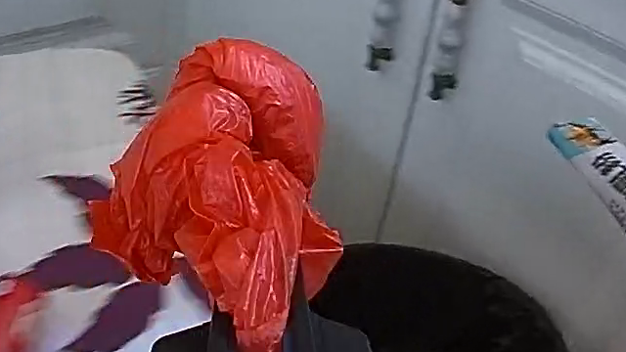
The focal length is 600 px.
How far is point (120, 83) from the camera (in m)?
0.394
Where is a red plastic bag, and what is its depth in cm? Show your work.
Pixel: (213, 184)
Endpoints: (136, 137), (333, 266)
Apparent size = sqrt((333 - 136)^2 + (266 - 137)^2) = 235 px
Real size: about 5.1 cm
Depth = focal length * real size / apparent size = 600 * 5.1 / 235 = 13.0 cm
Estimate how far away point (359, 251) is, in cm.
53.9
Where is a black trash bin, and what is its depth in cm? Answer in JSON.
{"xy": [447, 330], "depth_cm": 53.5}
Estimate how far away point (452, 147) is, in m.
0.554
